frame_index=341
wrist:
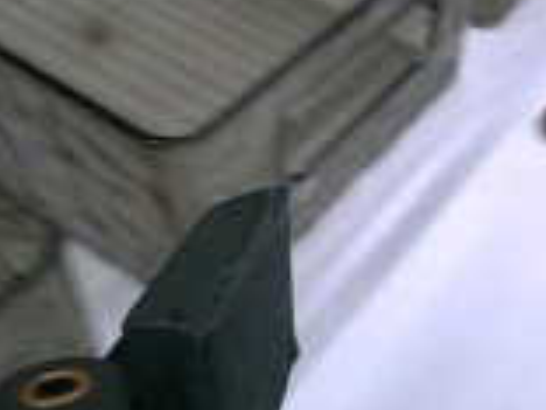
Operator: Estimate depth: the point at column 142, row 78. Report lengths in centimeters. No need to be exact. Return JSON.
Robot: {"estimate_cm": 31}
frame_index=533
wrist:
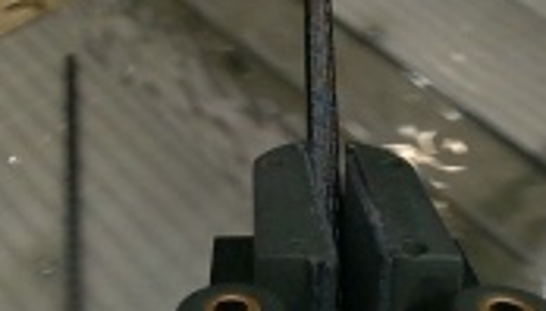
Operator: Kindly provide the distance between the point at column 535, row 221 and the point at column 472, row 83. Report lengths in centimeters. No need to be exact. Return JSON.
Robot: {"estimate_cm": 12}
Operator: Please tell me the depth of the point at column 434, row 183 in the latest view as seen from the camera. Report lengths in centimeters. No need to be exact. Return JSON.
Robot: {"estimate_cm": 23}
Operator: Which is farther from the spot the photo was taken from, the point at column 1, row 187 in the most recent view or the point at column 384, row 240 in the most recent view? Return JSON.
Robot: {"estimate": "point at column 1, row 187 in the most recent view"}
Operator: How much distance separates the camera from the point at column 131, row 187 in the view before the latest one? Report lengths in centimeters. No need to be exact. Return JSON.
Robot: {"estimate_cm": 20}
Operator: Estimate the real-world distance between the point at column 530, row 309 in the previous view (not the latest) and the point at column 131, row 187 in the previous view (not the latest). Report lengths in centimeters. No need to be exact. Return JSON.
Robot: {"estimate_cm": 12}
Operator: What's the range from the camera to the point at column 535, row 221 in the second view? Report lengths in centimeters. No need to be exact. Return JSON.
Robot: {"estimate_cm": 20}
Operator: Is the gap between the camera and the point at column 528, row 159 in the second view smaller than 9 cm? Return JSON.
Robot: {"estimate": false}
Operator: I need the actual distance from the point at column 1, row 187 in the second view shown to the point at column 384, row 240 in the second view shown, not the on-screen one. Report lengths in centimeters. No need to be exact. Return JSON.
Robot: {"estimate_cm": 22}
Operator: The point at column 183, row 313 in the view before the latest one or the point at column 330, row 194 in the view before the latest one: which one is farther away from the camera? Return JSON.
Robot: {"estimate": "point at column 330, row 194 in the view before the latest one"}
